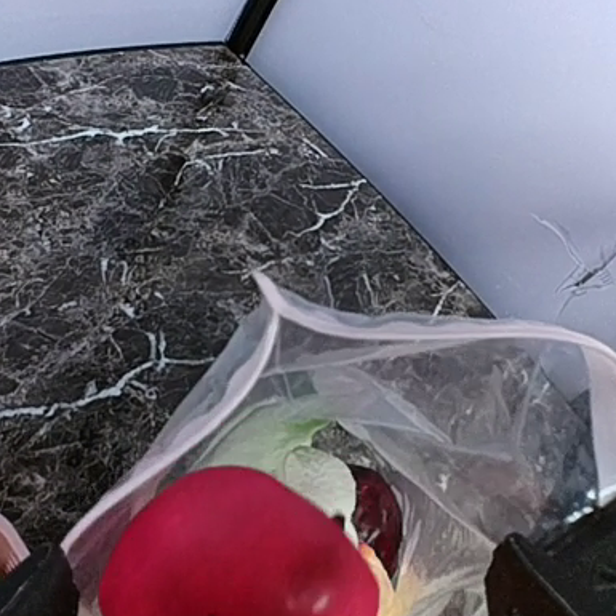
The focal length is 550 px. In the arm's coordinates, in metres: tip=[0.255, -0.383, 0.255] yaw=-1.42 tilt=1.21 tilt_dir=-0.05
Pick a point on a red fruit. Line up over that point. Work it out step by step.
Red fruit: at (215, 594)
Going straight down, the gripper lands at: (230, 596)
Gap right in the picture ≈ -0.003 m
Gap up in the picture ≈ 0.000 m
Picture right, in the arm's axes = (cos(yaw), sin(yaw)) = (cos(-1.42), sin(-1.42)) = (0.150, -0.989)
Picture up, in the arm's axes = (-sin(yaw), cos(yaw)) = (0.989, 0.150)
Move = gap right · picture right + gap up · picture up = -0.003 · (0.150, -0.989) + 0.000 · (0.989, 0.150) = (0.000, 0.003) m
Goal = tip + move = (0.255, -0.383) + (0.000, 0.003) = (0.255, -0.380) m
Distance to move = √(0.000² + 0.003²) = 0.003 m
Lined up to begin with (within 0.02 m)? 0.003 < 0.02, so yes
